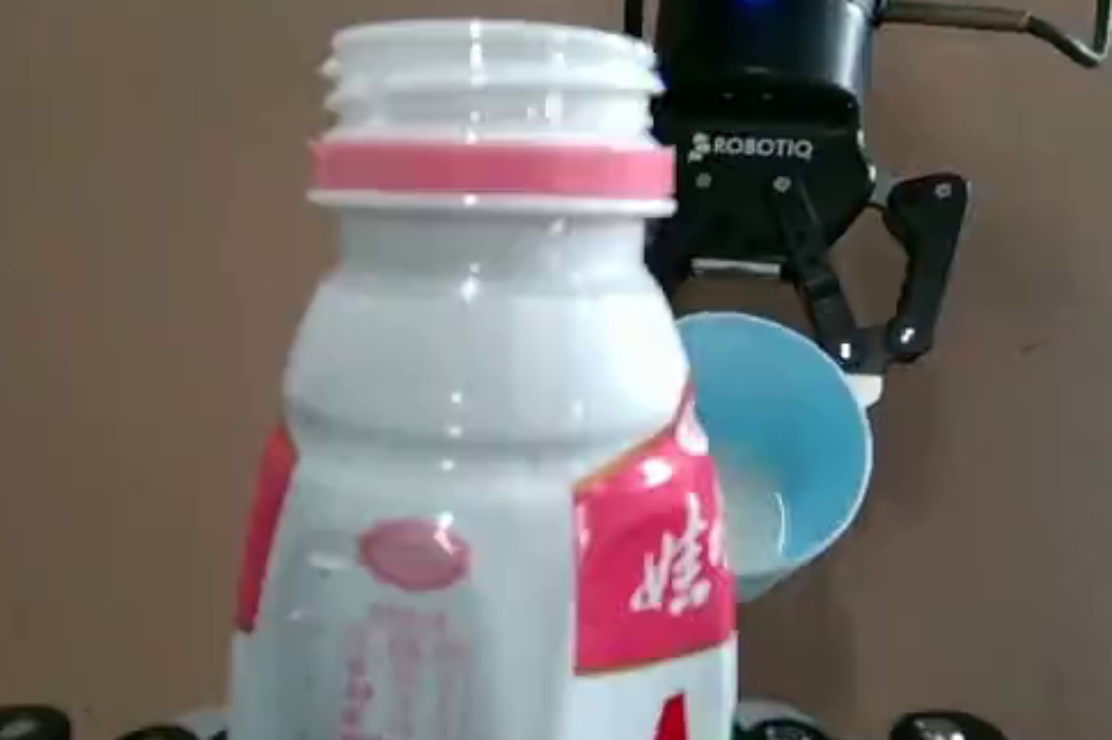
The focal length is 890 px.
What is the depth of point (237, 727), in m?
0.096
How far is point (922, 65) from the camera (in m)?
0.445
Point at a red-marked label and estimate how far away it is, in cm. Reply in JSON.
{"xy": [656, 587], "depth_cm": 8.9}
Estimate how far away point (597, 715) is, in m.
0.087
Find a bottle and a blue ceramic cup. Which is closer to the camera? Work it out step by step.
Bottle: pixel (482, 665), depth ≈ 8.3 cm
Blue ceramic cup: pixel (782, 420), depth ≈ 27.2 cm
Depths: 8.3 < 27.2
Answer: bottle
